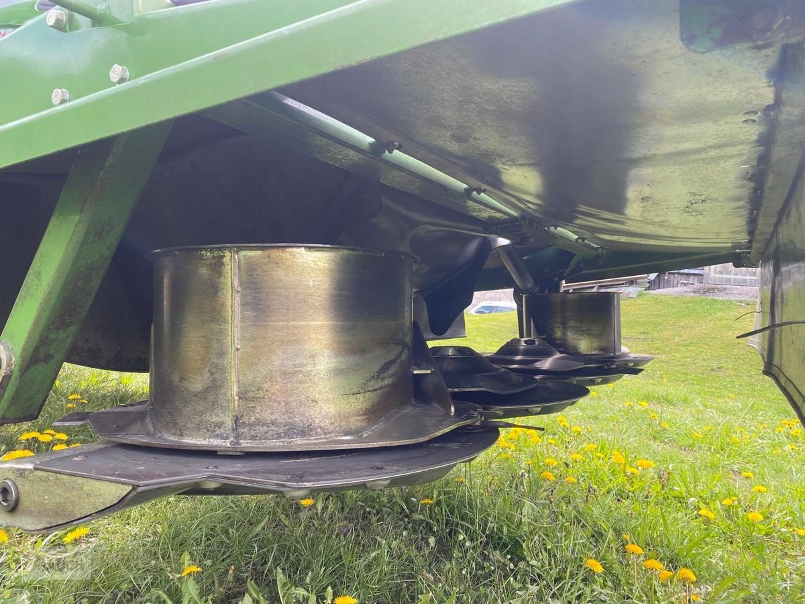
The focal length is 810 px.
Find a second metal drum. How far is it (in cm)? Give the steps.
Position in the image: (278, 343)
Edge pixels: (153, 358), (409, 329)
Size in pixels = √((409 − 153)² + (358 − 329)²) = 258 px
Real size ≈ 30.0 cm
Distance from the camera = focal length × real size / size in pixels = 810 × 30.0 / 258 = 94.2 cm
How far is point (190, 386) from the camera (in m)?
0.948
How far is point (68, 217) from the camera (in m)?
0.937
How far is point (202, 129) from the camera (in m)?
1.086
